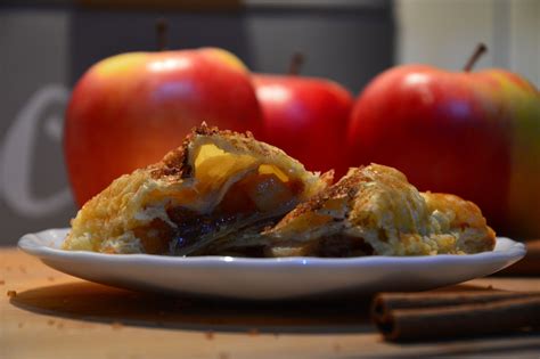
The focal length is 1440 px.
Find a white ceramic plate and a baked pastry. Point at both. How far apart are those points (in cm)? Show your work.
White ceramic plate: at (268, 270), depth ~ 42.7 cm
Baked pastry: at (196, 197), depth ~ 47.8 cm
Difference across the image ~ 3.2 cm
Depth difference = 47.8 - 42.7 = 5.1 cm
Distance = sqrt(difference across the image**2 + depth difference**2) = sqrt(3.2**2 + 5.1**2) = 6.0 cm
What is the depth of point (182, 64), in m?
0.696
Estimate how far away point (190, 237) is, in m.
0.474
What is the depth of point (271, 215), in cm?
47.5
